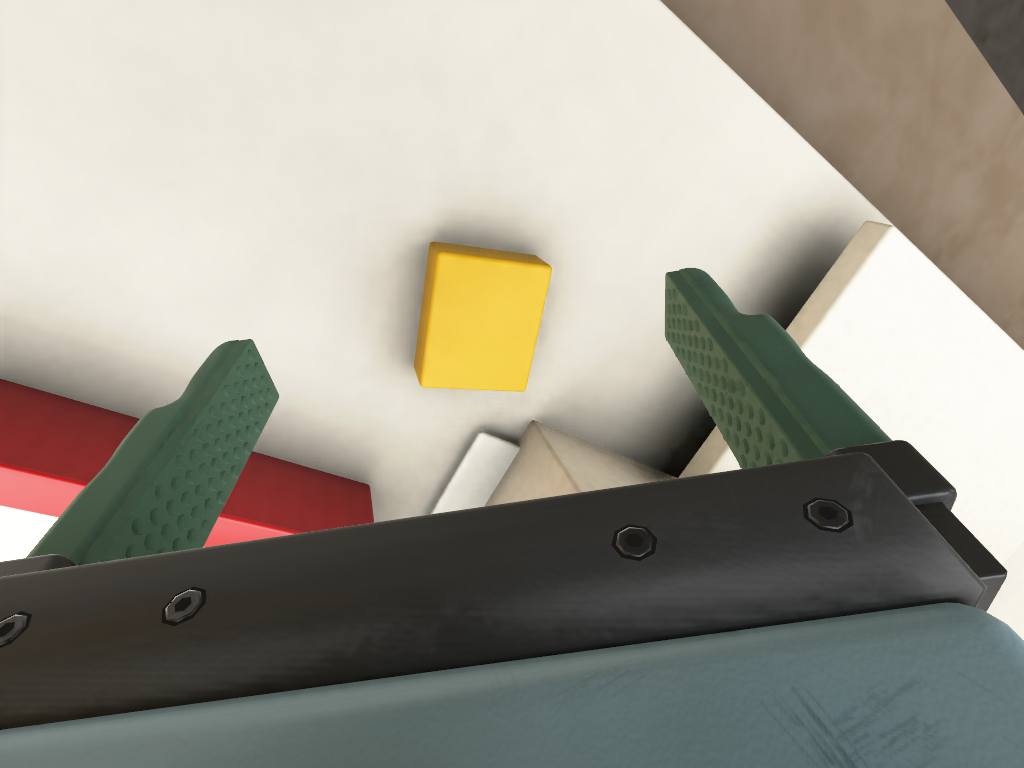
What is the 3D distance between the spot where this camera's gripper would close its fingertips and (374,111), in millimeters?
113

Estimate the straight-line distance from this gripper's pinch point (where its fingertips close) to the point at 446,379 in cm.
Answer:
9.1

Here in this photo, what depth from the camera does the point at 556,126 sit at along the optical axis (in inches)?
9.03

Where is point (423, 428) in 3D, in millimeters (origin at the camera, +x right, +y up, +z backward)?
(-44, -22, -274)

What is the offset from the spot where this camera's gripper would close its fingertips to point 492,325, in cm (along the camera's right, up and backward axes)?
(0.5, 1.2, -8.4)

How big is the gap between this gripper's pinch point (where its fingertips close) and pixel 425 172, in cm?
10.4

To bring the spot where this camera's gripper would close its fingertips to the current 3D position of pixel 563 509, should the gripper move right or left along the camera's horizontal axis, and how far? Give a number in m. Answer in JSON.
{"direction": "right", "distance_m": 0.020}

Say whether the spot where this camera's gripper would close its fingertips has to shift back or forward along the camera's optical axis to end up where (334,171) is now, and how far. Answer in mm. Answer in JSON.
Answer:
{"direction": "forward", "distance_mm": 61}

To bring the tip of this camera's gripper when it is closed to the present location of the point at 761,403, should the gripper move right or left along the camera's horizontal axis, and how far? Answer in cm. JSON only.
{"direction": "right", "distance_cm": 5.7}

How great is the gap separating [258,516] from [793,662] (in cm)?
21.2

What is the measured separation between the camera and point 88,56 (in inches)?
6.99

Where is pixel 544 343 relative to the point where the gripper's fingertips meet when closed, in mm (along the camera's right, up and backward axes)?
(30, 7, -121)

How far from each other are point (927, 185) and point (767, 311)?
0.554ft

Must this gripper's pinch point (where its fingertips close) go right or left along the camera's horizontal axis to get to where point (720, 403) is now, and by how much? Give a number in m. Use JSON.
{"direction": "right", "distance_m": 0.057}

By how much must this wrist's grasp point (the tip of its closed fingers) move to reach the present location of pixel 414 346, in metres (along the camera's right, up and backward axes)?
(-0.031, 0.004, -0.102)

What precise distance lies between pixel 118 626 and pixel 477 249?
19.6 centimetres

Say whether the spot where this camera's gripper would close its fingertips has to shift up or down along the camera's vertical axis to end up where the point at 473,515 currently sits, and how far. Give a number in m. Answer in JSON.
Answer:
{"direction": "down", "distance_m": 0.029}

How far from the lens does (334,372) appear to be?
0.248 metres

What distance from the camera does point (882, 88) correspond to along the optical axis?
32.1 cm

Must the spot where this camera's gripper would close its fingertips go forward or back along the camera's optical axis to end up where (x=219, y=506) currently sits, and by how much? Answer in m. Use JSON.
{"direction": "back", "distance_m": 0.030}
